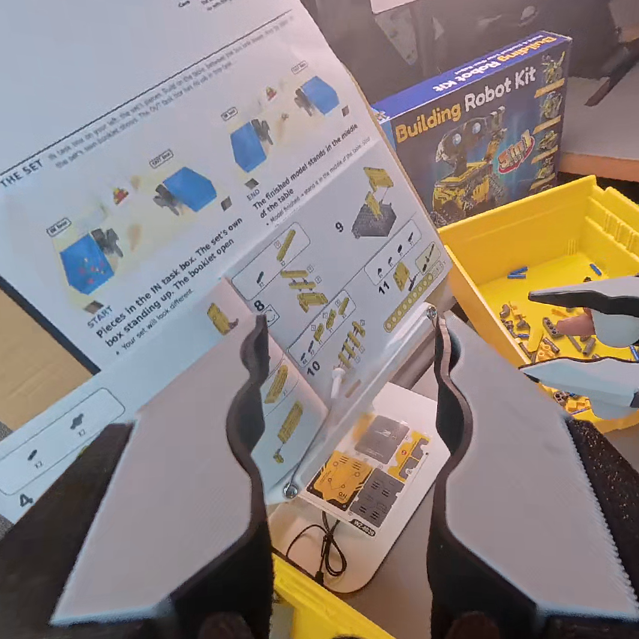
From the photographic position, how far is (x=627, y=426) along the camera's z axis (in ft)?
1.36

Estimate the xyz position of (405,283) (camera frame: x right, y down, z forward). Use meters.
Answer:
(0.076, -0.028, 0.410)

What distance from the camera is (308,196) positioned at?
371mm

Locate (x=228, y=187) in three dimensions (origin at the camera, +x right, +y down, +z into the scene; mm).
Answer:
(-57, -84, 336)

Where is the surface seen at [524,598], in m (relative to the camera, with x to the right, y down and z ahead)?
(0.027, 0.037, 0.058)

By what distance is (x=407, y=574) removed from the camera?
1.346 ft

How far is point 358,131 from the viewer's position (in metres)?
0.40

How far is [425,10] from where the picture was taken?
59.9 centimetres

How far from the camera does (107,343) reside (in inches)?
11.25

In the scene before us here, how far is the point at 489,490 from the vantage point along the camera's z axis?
0.244 ft

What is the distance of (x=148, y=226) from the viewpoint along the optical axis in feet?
1.00

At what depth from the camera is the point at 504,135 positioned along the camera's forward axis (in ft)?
2.12
